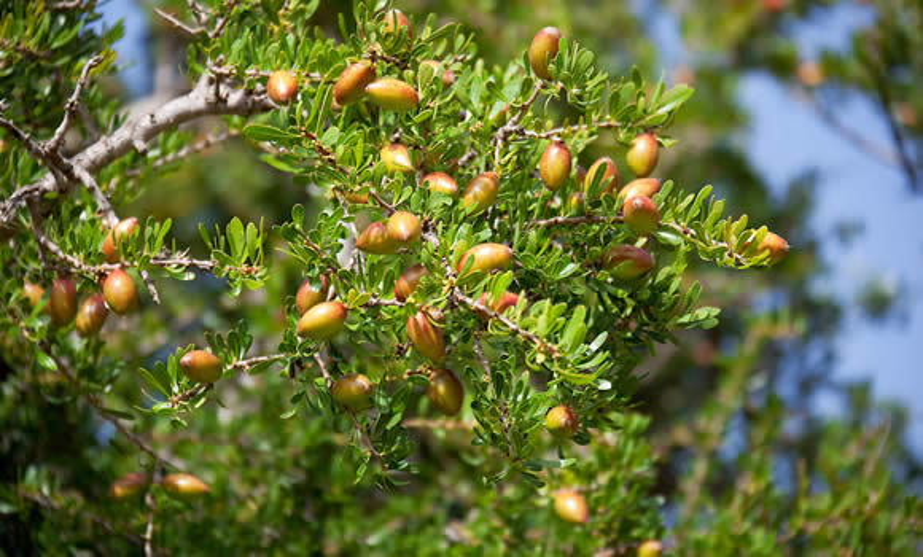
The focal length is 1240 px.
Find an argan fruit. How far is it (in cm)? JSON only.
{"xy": [487, 258], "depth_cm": 67.3}
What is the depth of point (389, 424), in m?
0.722
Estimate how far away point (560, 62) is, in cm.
72.2
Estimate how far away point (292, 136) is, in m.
0.697
